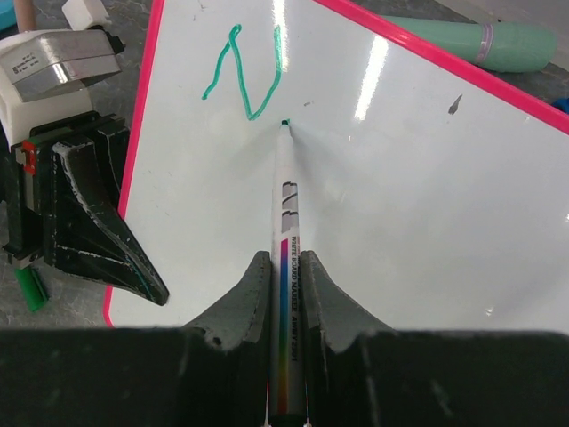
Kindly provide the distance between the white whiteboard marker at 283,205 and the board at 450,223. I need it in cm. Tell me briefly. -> Just about 8.5 cm.
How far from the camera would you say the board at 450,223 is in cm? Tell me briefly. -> 17.8 cm from the camera.
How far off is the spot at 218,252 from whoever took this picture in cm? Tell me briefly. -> 23.7 cm or so.
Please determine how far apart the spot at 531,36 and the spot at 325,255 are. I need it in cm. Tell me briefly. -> ~31.5 cm
